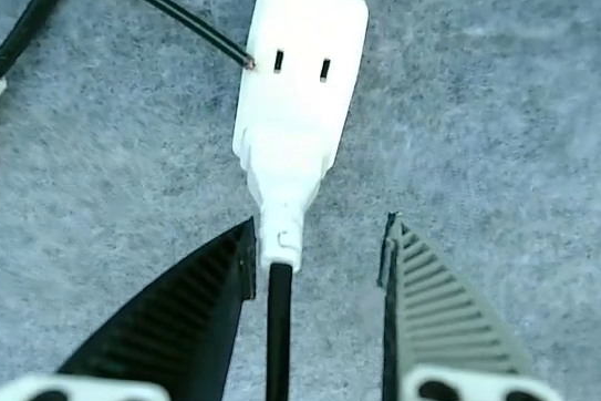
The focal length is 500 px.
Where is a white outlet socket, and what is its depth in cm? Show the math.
Location: (301, 68)
Endpoints: (248, 46), (359, 68)
Apparent size = √((359 - 248)² + (68 - 46)²) = 113 px
True size ≈ 2.8 cm
Distance = focal length · true size / apparent size = 500 · 2.8 / 113 = 12.4 cm
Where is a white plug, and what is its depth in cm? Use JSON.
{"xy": [282, 216], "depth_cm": 12.2}
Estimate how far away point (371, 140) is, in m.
0.162
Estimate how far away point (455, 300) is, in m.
0.097
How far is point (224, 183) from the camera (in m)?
0.173
